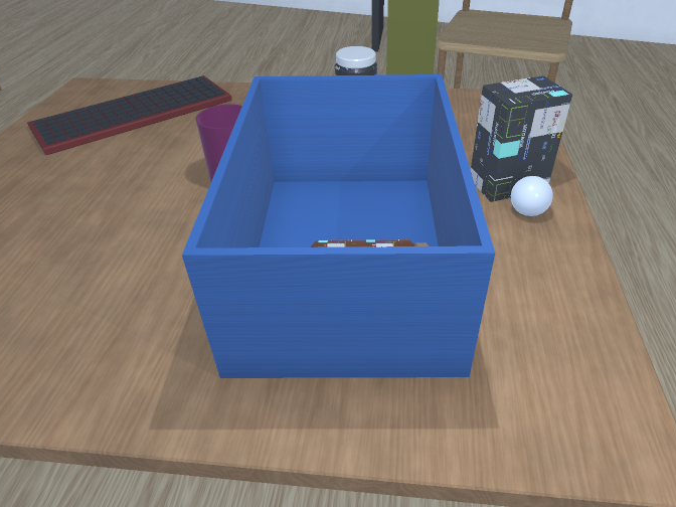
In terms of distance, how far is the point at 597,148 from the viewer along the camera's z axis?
2.091 m

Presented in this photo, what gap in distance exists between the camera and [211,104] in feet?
3.436

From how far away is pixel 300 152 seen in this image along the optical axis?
787mm

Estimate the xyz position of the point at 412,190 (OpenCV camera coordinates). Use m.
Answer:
(0.116, -0.097, 0.792)

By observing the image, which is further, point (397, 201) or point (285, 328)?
point (397, 201)

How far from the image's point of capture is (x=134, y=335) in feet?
1.954

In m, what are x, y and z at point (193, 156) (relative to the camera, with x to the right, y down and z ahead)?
(-0.249, -0.167, 0.901)

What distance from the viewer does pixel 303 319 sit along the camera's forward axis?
1.580 ft

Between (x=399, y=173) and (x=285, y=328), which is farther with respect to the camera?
(x=399, y=173)

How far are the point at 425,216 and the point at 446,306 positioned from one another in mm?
295

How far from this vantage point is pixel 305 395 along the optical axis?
524 mm

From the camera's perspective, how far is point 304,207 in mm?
768

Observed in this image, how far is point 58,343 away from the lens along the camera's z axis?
1.941ft

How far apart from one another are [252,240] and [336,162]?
0.687 feet

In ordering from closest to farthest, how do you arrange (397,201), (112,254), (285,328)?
(285,328) → (112,254) → (397,201)

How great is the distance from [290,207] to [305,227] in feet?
0.183

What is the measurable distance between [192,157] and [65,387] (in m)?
0.467

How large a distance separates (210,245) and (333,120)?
0.344 m

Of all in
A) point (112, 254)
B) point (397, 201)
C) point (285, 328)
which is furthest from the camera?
point (397, 201)

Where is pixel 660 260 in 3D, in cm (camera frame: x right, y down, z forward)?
(100.0, 2.0, 156.5)

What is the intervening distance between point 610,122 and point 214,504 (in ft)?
7.177

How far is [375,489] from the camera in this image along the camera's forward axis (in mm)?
468
